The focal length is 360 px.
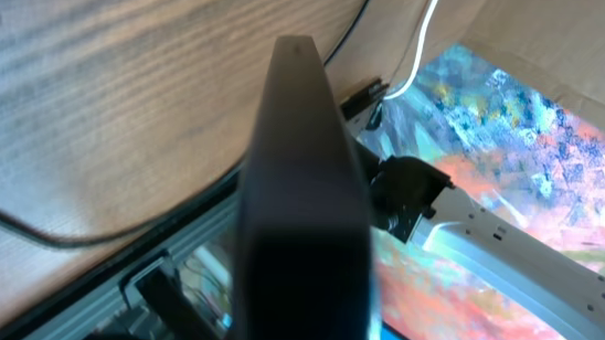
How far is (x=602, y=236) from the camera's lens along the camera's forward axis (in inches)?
33.32

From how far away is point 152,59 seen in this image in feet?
0.63

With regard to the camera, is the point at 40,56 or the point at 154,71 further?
the point at 154,71

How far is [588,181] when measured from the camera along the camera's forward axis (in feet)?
2.65

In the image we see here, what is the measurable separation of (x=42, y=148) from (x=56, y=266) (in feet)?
0.36

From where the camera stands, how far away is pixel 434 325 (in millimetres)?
1416

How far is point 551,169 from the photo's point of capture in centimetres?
84.7

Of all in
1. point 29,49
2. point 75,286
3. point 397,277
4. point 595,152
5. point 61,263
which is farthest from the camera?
point 397,277

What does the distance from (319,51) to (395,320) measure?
1.52 metres

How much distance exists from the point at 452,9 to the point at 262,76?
1.474 feet

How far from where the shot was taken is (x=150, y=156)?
0.24 m

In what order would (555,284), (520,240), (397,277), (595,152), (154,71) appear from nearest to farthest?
(154,71) < (555,284) < (520,240) < (595,152) < (397,277)

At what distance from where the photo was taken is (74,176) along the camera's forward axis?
7.99 inches

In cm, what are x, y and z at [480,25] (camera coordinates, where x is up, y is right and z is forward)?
(31.5, 38.9, 78.0)

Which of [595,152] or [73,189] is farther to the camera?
[595,152]

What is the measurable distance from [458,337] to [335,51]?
1.37 m

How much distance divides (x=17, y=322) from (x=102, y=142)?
156mm

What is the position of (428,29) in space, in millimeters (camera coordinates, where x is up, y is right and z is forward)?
(218, 195, 553)

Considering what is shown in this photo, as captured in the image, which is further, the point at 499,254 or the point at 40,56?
the point at 499,254

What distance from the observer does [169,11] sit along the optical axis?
18.1 cm

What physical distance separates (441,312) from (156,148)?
139.3cm

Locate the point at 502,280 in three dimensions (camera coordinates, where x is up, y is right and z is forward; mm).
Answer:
(-104, 188, 336)

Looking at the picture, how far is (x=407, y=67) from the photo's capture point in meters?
0.59
